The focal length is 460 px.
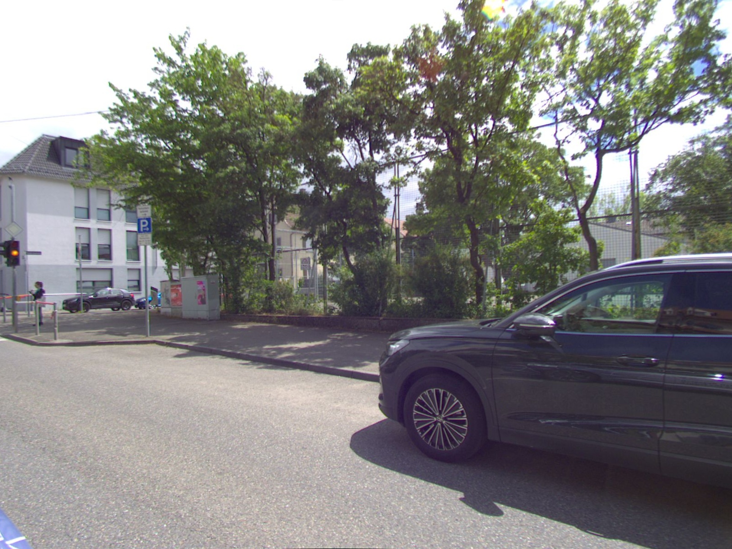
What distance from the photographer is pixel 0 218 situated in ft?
98.3

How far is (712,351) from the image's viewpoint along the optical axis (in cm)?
281

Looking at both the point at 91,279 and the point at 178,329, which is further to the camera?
the point at 91,279

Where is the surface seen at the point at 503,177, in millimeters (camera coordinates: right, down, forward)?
(3329, -2305, 11365)

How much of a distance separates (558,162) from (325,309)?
7579mm

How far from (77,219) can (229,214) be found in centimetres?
2378

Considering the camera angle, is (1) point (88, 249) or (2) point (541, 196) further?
(1) point (88, 249)

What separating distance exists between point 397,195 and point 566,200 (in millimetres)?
4480

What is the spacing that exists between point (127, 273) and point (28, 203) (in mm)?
7873

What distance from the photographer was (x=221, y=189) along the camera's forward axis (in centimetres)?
1448

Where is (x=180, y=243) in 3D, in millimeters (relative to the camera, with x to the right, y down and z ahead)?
(-7467, -1227, 17972)

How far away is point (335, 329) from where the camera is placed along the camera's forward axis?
12.7m

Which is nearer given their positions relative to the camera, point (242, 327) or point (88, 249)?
point (242, 327)

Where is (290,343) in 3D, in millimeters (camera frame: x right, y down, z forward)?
(-1775, 1569, 10625)

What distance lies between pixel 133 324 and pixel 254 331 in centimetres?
596

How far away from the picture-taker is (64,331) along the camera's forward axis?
45.0 feet

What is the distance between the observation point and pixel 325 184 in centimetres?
1408

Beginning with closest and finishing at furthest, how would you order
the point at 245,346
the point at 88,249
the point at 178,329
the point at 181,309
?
the point at 245,346 → the point at 178,329 → the point at 181,309 → the point at 88,249

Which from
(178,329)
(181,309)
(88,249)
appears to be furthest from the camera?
(88,249)

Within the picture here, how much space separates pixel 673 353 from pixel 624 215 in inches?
305

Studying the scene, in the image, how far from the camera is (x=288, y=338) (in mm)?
11581

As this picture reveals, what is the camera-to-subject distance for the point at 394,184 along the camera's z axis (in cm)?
1231

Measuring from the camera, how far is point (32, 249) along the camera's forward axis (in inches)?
1127
